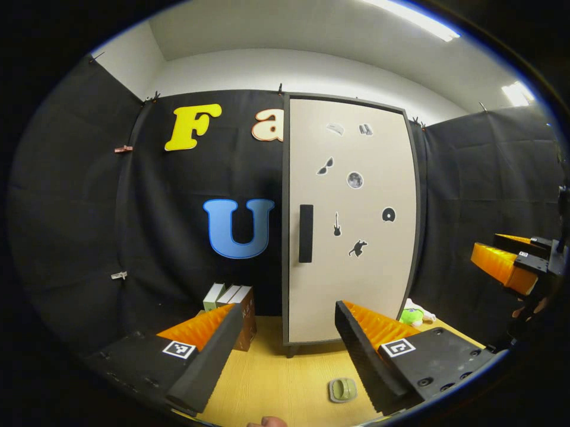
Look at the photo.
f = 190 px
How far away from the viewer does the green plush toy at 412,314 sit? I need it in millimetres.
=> about 517 millimetres
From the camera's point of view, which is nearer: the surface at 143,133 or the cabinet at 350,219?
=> the cabinet at 350,219
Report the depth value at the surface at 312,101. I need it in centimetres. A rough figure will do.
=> about 45 centimetres
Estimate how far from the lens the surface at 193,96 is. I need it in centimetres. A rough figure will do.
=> about 81 centimetres
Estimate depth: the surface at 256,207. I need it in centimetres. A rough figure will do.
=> about 88 centimetres
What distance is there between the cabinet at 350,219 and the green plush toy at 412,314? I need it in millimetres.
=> about 556 millimetres
